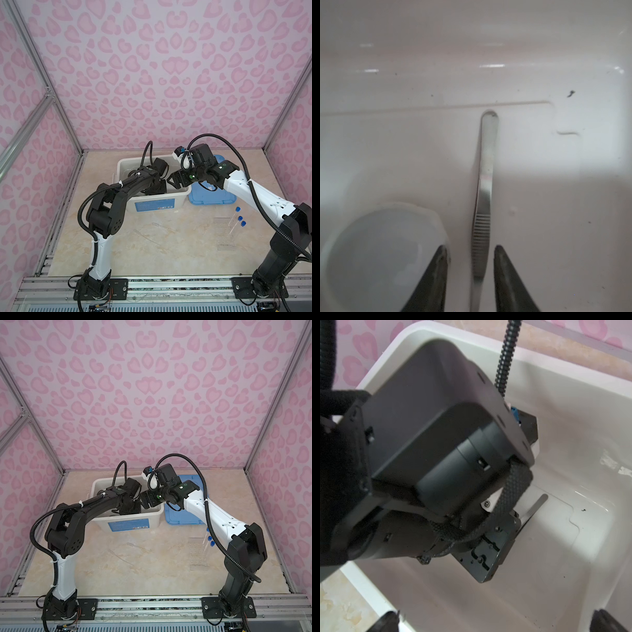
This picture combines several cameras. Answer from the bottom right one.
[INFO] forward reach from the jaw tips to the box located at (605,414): 13.3 cm
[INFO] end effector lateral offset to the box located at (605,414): 9.7 cm to the right
